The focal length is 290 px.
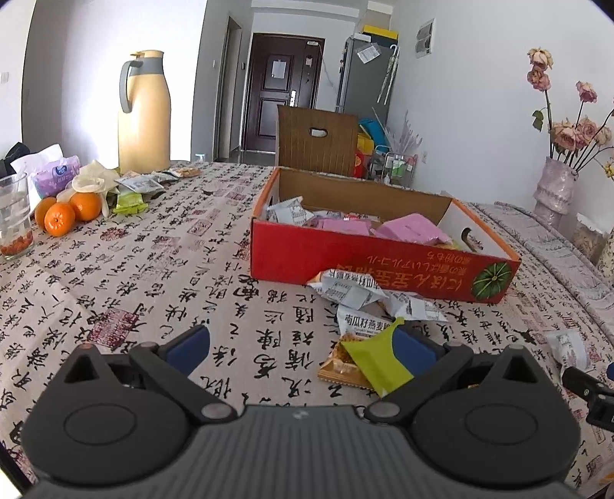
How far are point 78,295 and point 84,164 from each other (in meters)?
3.412

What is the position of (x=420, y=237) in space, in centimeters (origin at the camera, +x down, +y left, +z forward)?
(-2.5, -14.6, 33.4)

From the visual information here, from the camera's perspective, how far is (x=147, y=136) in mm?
550

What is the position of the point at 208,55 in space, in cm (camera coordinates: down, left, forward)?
(-206.7, 96.0, 230.8)

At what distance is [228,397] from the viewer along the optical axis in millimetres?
176

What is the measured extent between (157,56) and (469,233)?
743 millimetres

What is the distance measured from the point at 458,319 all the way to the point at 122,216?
0.490m

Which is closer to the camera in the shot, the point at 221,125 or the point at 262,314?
the point at 262,314

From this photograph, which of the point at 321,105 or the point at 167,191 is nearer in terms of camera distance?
the point at 167,191

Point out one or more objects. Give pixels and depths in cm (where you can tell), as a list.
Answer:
- beige thermos (144, 115): 52.1 cm
- green packet (378, 361): 18.3 cm
- glass (14, 215)
- red cardboard box (368, 265): 28.3 cm
- orange-brown snack packet (342, 365): 19.9 cm

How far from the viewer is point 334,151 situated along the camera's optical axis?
4.049ft

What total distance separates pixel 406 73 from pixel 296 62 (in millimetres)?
2411

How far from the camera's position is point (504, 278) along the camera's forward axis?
0.943ft

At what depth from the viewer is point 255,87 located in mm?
4033

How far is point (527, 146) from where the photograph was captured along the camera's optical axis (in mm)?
821

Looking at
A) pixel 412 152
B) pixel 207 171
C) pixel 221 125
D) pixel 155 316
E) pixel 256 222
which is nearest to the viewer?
pixel 155 316

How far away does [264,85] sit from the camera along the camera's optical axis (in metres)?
4.019

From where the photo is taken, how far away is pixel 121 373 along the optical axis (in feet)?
0.256
